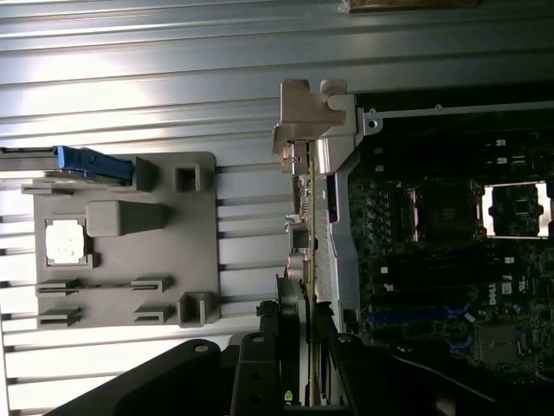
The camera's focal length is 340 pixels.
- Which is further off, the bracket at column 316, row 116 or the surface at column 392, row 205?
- The surface at column 392, row 205.
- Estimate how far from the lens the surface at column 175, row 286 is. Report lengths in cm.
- Its depth is about 41.2 centimeters.
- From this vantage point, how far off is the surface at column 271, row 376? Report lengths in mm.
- That's 87 millimeters.
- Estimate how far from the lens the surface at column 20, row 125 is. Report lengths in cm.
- It's 41.6 centimeters away.
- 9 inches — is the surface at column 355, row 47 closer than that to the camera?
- No
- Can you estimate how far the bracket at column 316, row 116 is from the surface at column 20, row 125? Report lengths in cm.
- ~44.3 centimeters
